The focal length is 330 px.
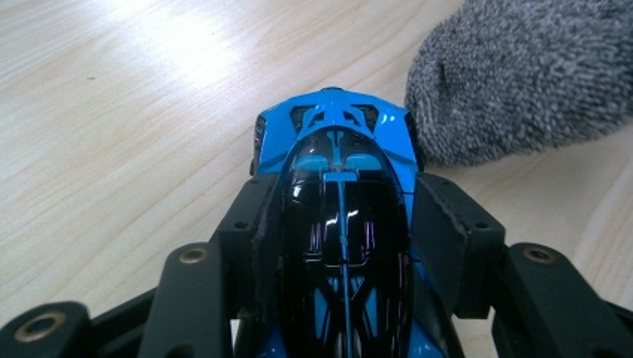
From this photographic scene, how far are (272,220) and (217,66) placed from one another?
0.140 metres

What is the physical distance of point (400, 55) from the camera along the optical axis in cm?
19.2

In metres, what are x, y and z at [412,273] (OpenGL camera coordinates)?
(0.026, -0.026, -0.088)

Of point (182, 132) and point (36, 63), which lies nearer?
point (182, 132)

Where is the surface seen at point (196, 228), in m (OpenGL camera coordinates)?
(-0.051, -0.021, -0.138)

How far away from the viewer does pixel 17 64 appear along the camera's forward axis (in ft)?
0.631

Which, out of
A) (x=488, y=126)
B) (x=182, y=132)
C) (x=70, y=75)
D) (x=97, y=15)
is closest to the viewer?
(x=488, y=126)

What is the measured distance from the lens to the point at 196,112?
6.73 inches

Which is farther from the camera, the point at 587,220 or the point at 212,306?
the point at 587,220

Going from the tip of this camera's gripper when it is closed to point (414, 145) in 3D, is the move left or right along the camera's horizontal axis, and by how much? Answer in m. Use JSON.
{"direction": "right", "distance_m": 0.025}

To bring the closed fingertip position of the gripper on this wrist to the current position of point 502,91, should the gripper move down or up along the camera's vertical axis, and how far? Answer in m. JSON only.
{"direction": "up", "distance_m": 0.038}

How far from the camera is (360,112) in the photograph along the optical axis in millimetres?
131

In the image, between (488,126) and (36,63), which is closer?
(488,126)

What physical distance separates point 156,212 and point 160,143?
0.126 ft

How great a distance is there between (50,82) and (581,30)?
24.9 centimetres

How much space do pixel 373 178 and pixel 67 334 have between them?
0.253ft

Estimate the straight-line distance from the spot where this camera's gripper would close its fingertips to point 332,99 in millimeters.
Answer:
49

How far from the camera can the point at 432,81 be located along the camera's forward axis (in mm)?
137

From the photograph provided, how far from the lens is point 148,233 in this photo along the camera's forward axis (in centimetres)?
13.7

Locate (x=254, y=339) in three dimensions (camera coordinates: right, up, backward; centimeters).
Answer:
(-1.5, -3.9, -7.9)

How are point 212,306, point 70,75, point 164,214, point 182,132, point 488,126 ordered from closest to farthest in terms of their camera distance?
point 212,306 < point 488,126 < point 164,214 < point 182,132 < point 70,75

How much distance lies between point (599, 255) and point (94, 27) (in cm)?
29.9

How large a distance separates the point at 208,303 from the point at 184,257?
1.6 centimetres

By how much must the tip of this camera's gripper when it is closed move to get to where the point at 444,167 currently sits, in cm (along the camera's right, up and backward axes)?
(5.0, 1.3, -3.8)

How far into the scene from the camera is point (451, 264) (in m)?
0.072

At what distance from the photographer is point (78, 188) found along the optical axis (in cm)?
14.9

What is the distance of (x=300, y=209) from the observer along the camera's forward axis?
9.2 centimetres
